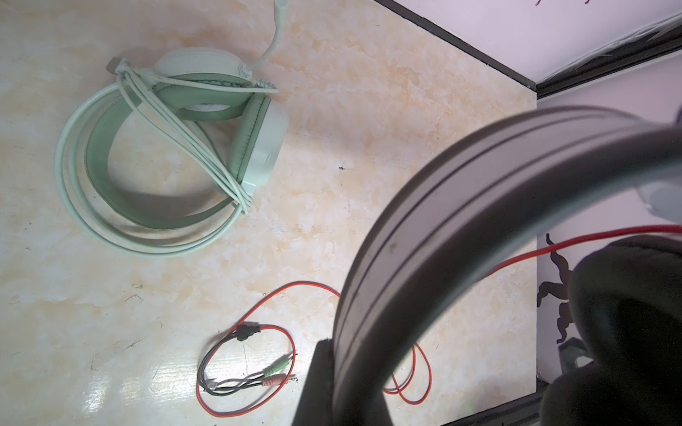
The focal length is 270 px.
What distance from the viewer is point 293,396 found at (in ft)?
1.261

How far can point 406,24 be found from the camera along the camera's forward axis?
0.498 meters

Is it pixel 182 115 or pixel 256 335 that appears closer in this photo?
pixel 182 115

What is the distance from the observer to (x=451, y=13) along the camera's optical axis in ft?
1.777

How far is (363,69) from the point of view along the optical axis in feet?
1.478

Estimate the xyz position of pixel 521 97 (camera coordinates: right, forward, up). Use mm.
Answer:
(453, 674, 272)

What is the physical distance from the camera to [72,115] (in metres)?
0.255

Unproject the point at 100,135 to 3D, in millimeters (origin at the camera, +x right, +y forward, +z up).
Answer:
(-233, 256, 71)

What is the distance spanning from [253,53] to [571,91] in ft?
2.650

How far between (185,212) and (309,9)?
13.13 inches

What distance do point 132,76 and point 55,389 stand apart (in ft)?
0.972

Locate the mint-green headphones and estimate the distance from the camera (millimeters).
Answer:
(256, 147), 271 millimeters

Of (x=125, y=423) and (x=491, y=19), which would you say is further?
(x=491, y=19)

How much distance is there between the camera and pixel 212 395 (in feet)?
1.100

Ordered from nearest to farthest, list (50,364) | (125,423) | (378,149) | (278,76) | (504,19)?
(50,364)
(125,423)
(278,76)
(378,149)
(504,19)

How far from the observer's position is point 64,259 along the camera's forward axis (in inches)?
10.74

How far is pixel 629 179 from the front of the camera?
4.3 centimetres

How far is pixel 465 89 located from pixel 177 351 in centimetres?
65.6
